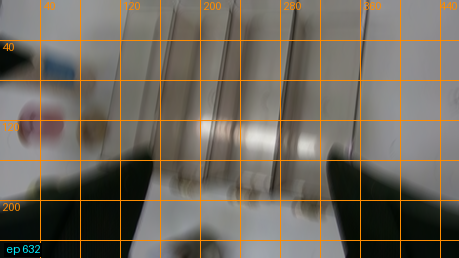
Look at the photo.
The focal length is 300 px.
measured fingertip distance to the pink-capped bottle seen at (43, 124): 0.353 meters
